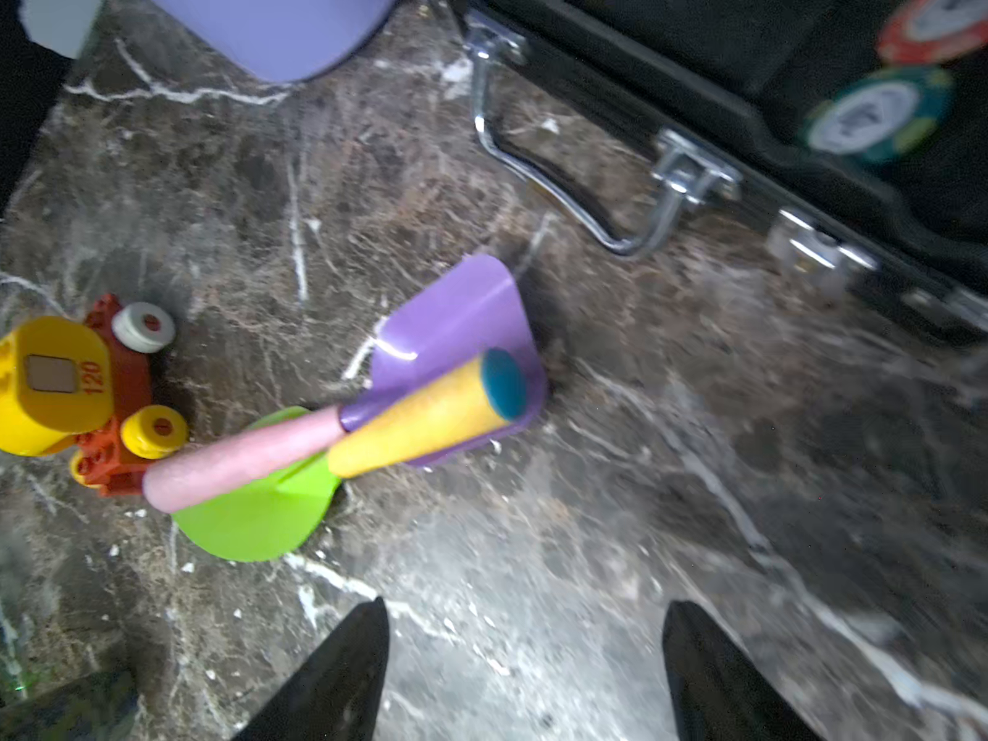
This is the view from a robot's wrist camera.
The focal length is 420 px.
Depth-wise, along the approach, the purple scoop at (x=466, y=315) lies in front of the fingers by 11 cm.
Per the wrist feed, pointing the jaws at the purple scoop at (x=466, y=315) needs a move up.
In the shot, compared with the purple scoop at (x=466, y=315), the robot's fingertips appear lower.
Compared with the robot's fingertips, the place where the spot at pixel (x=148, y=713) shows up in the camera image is lower.
